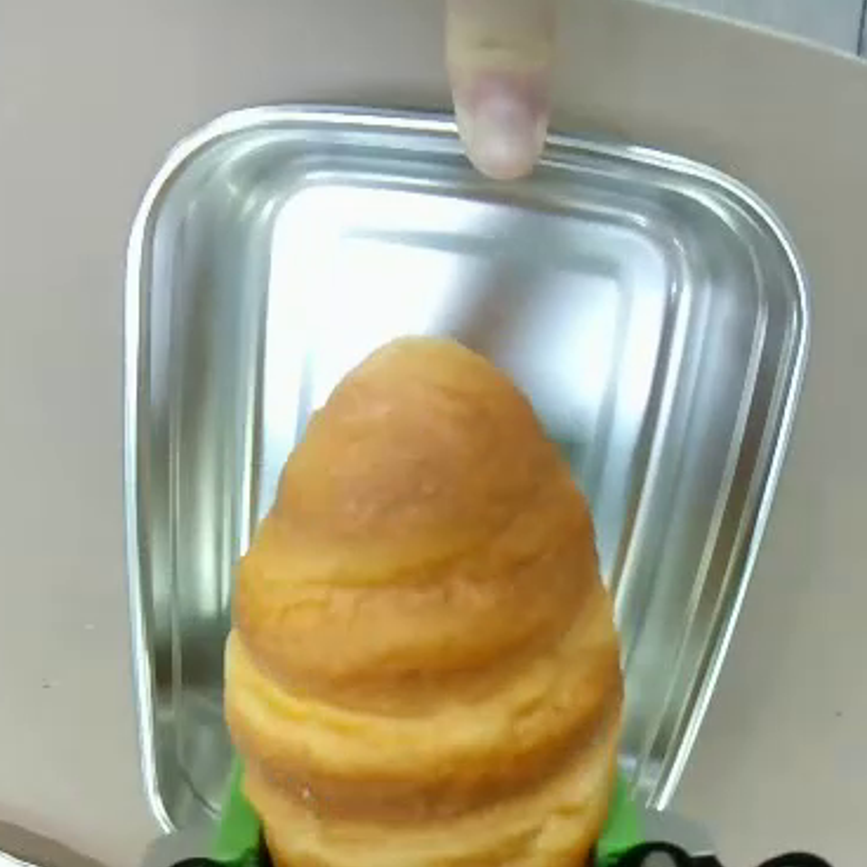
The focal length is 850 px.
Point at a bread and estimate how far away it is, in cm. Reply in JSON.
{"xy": [422, 684], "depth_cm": 9.5}
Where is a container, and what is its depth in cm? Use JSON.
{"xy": [161, 427], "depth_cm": 17.1}
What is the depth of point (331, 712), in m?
0.099
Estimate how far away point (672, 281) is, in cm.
18.6
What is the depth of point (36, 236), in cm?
20.1
